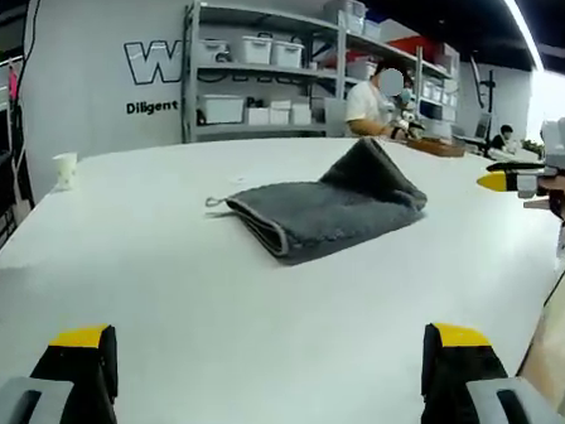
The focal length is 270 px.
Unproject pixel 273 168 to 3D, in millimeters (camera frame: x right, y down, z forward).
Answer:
(-25, -116, 705)

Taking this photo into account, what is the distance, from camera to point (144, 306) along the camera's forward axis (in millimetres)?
217

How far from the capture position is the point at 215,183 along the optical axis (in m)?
0.566

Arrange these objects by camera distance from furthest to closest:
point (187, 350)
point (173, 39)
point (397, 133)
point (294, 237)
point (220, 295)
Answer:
point (173, 39)
point (397, 133)
point (294, 237)
point (220, 295)
point (187, 350)

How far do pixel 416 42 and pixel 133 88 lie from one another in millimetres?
4639

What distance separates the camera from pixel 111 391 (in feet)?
0.215

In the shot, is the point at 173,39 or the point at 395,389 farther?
the point at 173,39

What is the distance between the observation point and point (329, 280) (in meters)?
0.279

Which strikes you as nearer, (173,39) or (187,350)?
(187,350)

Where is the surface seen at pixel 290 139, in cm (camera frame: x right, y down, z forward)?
(4.2, -34.9, 125.3)

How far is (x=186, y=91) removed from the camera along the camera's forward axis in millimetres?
2340

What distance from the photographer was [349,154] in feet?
1.509

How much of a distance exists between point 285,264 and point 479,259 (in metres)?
0.296

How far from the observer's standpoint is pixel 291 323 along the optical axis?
0.218 meters

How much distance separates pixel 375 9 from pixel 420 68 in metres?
1.240

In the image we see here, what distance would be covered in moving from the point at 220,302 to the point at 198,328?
3.8 cm

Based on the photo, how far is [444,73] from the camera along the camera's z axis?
10.865 feet

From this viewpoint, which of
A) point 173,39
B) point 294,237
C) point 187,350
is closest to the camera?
point 187,350

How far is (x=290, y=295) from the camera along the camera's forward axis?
253 millimetres

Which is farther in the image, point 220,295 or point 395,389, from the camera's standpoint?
point 220,295

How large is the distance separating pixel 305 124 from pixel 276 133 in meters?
0.432

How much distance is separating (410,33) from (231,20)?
340.0 cm

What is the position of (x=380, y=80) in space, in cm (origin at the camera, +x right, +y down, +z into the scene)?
(69.7, -91.6, 161.8)
